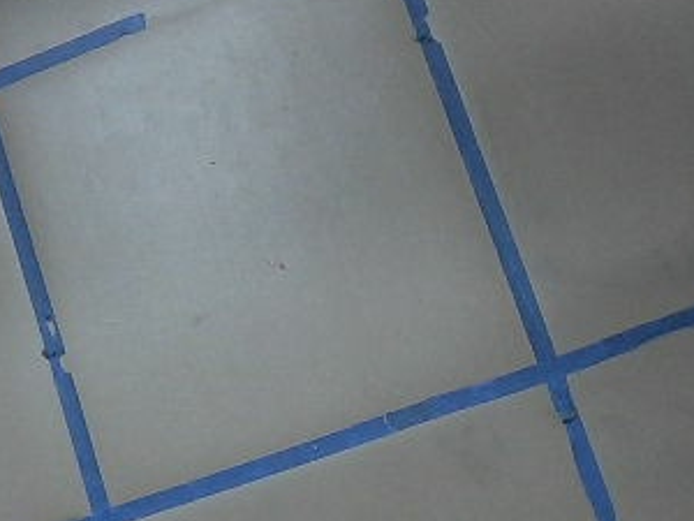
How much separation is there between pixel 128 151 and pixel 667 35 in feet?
0.93

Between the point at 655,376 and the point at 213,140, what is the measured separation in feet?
0.84

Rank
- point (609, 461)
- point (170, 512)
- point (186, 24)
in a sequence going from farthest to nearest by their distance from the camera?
1. point (186, 24)
2. point (170, 512)
3. point (609, 461)

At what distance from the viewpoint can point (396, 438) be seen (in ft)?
1.73

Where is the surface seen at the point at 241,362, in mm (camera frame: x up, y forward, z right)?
(-52, 549, -54)

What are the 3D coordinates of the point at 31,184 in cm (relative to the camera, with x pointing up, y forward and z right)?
(4.1, 58.4, -17.1)

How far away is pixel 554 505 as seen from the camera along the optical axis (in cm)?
51.0

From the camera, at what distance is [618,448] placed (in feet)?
1.67

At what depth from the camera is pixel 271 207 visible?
0.56 metres

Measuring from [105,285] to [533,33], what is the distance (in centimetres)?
25.8

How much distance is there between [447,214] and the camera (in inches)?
21.28

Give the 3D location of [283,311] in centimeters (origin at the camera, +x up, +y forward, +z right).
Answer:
(-2.6, 54.8, -3.3)

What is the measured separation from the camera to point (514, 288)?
0.53 metres

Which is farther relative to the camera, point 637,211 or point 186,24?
point 186,24

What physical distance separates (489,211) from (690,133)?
0.343ft

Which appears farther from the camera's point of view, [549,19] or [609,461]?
[549,19]

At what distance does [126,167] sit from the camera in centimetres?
57.6

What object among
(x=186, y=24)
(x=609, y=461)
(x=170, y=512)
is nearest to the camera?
(x=609, y=461)

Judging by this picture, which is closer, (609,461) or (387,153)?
(609,461)

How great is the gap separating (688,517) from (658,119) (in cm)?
19.3

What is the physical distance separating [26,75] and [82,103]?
3.7 cm

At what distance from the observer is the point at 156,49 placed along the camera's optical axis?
1.911ft

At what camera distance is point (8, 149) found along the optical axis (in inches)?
23.23
